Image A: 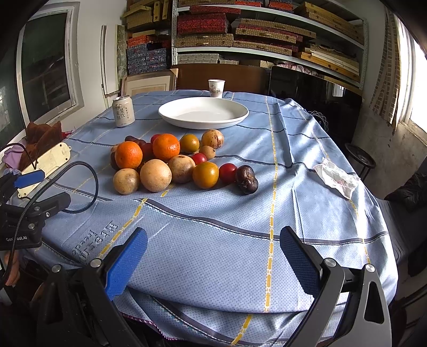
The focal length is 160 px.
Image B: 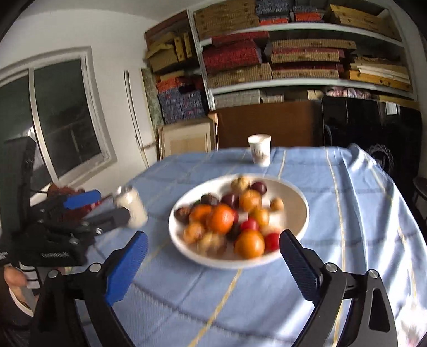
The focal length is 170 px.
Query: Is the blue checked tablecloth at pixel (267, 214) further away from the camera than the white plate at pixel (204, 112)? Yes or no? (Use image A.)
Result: No.
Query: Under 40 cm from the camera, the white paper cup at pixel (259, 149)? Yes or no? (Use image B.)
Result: No.
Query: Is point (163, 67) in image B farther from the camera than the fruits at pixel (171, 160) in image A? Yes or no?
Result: Yes.
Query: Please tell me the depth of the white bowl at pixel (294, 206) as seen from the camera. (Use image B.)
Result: Approx. 29.3 cm.
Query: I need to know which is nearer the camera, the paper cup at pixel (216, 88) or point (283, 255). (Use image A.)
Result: Point (283, 255).
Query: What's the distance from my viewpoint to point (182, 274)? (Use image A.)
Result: Approx. 12.8 cm.
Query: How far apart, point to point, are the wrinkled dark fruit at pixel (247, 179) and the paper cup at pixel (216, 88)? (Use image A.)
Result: Approx. 56.9 cm.
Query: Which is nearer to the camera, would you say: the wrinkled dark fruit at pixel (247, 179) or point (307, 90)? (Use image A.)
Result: The wrinkled dark fruit at pixel (247, 179).
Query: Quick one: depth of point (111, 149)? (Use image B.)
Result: Approx. 134.4 cm.
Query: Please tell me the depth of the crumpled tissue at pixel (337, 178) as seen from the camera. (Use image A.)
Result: Approx. 26.1 cm.
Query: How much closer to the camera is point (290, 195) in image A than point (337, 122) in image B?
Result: 68.7 cm.
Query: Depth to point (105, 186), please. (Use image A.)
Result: Approx. 22.0 cm.
